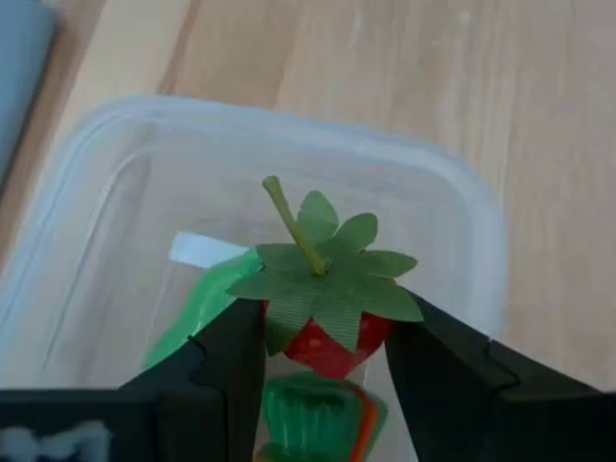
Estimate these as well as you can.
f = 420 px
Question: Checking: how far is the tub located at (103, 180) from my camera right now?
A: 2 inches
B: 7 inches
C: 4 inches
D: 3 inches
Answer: B

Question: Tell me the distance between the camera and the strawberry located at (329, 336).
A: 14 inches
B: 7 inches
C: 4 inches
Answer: C

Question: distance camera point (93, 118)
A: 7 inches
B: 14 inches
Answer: A

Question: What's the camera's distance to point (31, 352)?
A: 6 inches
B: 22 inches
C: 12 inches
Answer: A

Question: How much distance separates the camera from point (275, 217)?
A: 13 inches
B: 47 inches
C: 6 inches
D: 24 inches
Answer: C

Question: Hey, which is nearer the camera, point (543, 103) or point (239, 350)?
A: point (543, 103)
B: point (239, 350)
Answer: B

